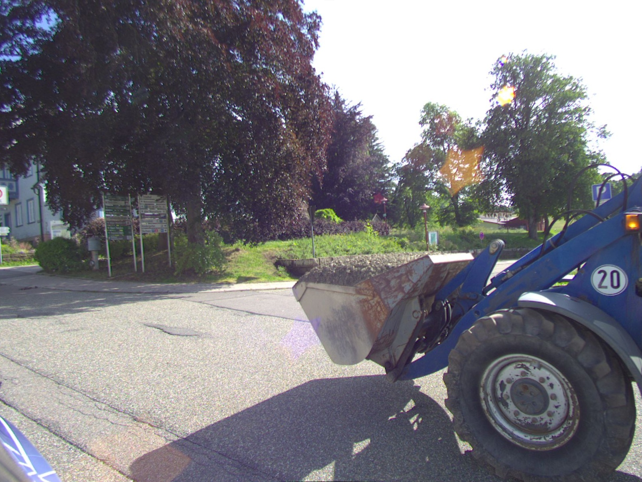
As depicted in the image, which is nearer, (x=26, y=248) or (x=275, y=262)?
(x=275, y=262)

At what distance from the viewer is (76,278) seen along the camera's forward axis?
540 inches

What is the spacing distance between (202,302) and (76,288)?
4.91 meters

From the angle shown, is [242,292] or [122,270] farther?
[122,270]

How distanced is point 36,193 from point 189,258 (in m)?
17.0

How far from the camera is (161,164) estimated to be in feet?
37.4

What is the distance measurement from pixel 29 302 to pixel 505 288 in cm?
1080

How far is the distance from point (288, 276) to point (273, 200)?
9.73ft

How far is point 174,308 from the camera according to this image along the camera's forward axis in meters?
8.73

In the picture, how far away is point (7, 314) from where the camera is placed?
8.20m

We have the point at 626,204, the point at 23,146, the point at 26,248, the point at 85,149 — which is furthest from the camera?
the point at 26,248

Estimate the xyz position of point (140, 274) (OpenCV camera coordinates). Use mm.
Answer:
(-6290, 1125, 14118)

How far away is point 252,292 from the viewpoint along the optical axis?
11.9 meters

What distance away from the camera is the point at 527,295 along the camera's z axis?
130 inches

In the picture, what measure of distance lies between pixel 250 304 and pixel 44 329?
3.75 m

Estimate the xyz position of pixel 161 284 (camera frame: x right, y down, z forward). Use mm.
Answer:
(-5063, 1335, 12857)

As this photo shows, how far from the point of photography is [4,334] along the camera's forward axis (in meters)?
6.48

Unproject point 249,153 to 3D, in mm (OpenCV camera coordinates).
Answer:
(-2167, -2567, 12168)

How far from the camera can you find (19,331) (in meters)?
6.66

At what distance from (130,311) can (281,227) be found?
6.24m

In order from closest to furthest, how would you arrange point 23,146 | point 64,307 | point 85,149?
point 64,307
point 85,149
point 23,146

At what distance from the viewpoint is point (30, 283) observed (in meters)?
13.2

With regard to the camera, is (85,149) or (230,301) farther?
(85,149)
